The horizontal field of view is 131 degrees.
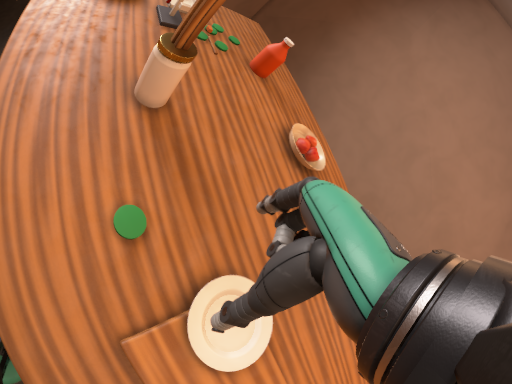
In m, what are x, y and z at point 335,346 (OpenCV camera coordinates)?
(0.288, 0.560, 0.641)

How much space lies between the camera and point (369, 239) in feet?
0.264

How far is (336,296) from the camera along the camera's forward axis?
74 millimetres

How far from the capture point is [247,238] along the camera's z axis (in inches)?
22.54

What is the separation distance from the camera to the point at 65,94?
1.150 ft

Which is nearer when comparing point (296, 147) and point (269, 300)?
point (269, 300)

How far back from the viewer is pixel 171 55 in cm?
37.8

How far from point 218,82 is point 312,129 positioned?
572 mm

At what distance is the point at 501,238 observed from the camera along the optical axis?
1.275 meters

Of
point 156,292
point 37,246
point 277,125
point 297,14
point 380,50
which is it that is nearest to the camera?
point 37,246

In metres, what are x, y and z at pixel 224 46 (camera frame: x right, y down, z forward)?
(-0.140, -0.645, 0.841)

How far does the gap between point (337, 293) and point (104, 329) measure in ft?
1.353

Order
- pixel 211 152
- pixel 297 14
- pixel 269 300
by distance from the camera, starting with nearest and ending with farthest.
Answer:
pixel 269 300 → pixel 211 152 → pixel 297 14

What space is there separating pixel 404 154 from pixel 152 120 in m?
2.379

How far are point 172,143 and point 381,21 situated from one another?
2.781 meters

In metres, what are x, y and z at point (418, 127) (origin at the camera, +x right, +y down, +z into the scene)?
(1.689, -0.670, 1.833)

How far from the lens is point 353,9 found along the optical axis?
6.336 ft

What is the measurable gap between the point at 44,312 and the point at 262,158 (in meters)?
0.714

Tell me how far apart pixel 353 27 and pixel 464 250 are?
2.857 m

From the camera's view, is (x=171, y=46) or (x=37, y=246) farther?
(x=171, y=46)

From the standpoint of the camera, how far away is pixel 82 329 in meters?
0.249

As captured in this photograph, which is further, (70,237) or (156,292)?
(156,292)

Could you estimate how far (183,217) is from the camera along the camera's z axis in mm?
474
